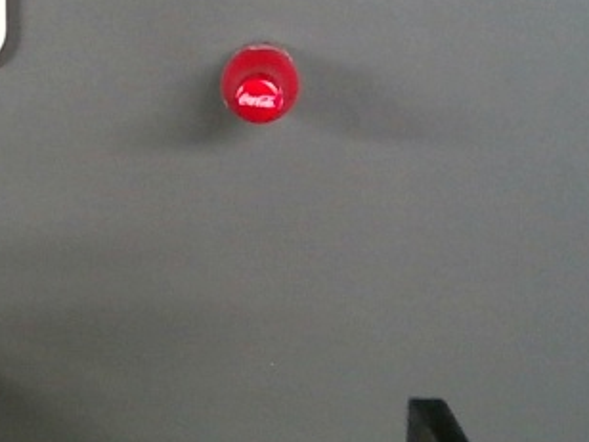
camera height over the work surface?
The camera is at 0.591 metres.

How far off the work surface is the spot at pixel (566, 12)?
Its height is 0.000 metres.

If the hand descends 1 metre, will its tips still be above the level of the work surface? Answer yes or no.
No

